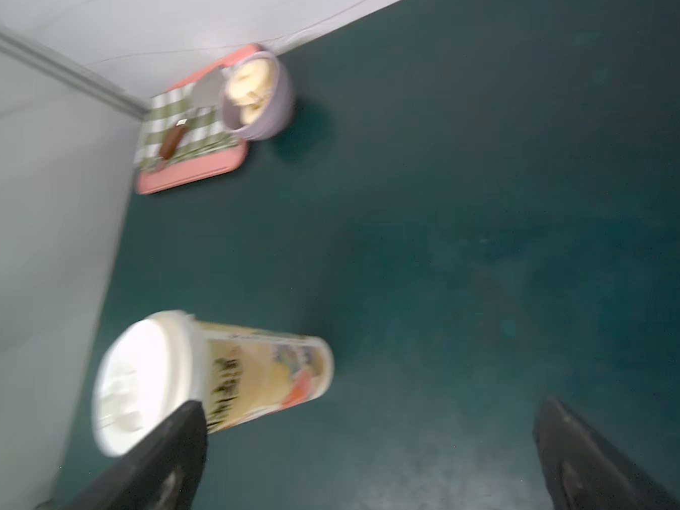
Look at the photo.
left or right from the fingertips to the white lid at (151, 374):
left
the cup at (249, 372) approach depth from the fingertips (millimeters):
123
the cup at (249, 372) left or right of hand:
left
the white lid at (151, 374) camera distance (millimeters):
224
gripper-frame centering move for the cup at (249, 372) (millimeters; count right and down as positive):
[-85, 117]
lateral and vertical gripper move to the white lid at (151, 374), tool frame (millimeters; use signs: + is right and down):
[-139, 91]
